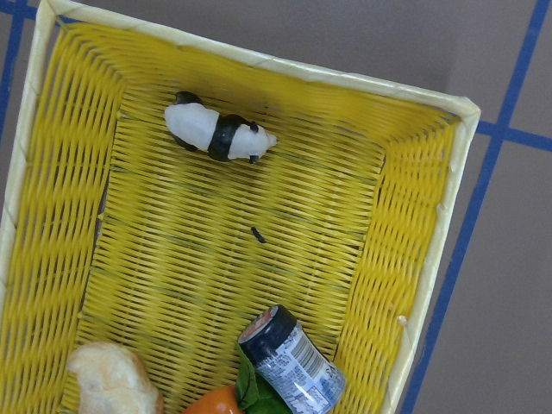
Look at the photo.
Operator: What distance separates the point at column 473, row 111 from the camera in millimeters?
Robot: 238 mm
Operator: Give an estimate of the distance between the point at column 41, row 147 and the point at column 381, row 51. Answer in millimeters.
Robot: 260 mm
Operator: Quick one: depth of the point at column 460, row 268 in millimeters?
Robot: 327 mm
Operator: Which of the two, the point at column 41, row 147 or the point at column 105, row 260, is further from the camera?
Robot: the point at column 105, row 260
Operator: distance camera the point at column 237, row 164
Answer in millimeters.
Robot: 318 mm
